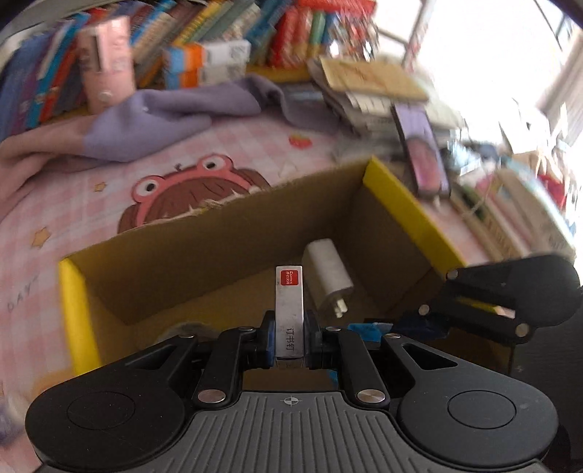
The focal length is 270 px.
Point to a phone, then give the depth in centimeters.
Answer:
(422,160), 36.2 centimeters

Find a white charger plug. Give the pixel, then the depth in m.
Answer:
[328,278], 0.224 m

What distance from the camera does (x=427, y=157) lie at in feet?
1.198

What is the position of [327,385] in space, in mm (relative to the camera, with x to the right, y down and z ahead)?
(29, 115, 213)

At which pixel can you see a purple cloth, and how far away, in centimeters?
(164,116), 32.5 centimeters

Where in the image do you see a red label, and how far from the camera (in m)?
(289, 278), 0.140 m

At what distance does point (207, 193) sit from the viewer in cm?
31.2

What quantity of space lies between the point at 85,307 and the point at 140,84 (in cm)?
43.8

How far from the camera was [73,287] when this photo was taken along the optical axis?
0.379 ft

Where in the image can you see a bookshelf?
[218, 39]

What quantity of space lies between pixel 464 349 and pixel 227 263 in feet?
0.664

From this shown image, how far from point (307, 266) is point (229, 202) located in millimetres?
107

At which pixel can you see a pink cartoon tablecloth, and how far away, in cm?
(109,181), 29.8 cm

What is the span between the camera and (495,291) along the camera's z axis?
0.114 metres

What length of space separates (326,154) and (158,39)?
364 mm

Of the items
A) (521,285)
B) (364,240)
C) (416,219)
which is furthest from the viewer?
(364,240)

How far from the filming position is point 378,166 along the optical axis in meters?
0.202

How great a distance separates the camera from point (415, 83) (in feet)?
1.289

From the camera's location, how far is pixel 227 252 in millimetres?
203

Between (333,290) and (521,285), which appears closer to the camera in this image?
(521,285)

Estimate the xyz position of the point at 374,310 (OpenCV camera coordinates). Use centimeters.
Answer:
(8.0, 5.8, 25.8)

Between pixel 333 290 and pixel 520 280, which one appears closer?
pixel 520 280

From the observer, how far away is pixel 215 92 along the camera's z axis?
0.361 metres
